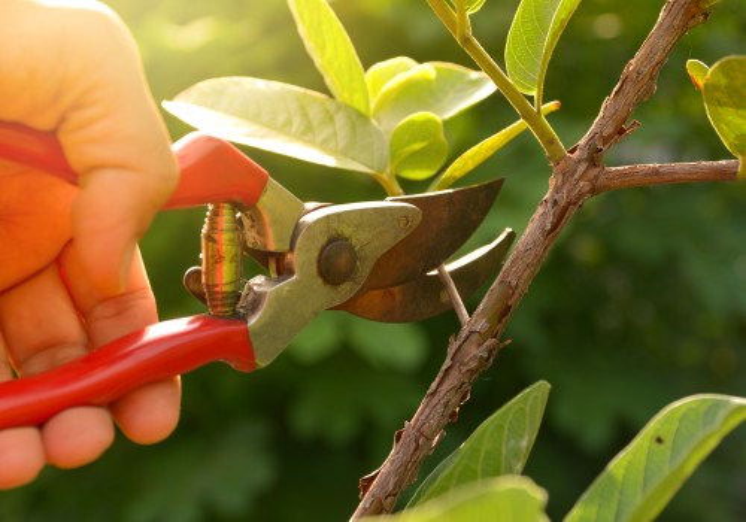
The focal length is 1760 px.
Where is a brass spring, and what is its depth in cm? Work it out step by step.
Location: (221, 260)
Opposite edges: (220, 203), (221, 315)
Span in the image = sqrt((221 - 220)**2 + (315 - 203)**2) = 112 px
Physical span ~ 3.3 cm
Distance from the camera = focal length * physical span / span in the image = 1760 * 3.3 / 112 = 51.9 cm
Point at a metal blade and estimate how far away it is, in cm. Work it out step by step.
Location: (431, 287)
Opposite edges: (336, 309), (513, 239)
Span in the image = sqrt((513 - 336)**2 + (309 - 239)**2) = 190 px
Physical span ~ 6.0 cm
Distance from the camera = focal length * physical span / span in the image = 1760 * 6.0 / 190 = 55.6 cm
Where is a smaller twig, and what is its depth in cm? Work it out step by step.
Location: (666, 175)
Opposite edges: (597, 181), (737, 169)
Span in the image = sqrt((737 - 597)**2 + (181 - 169)**2) = 141 px
Physical span ~ 3.9 cm
Distance from the camera = focal length * physical span / span in the image = 1760 * 3.9 / 141 = 48.7 cm
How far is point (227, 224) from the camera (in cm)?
52.0
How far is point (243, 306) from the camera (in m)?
0.531
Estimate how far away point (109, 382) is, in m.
0.506
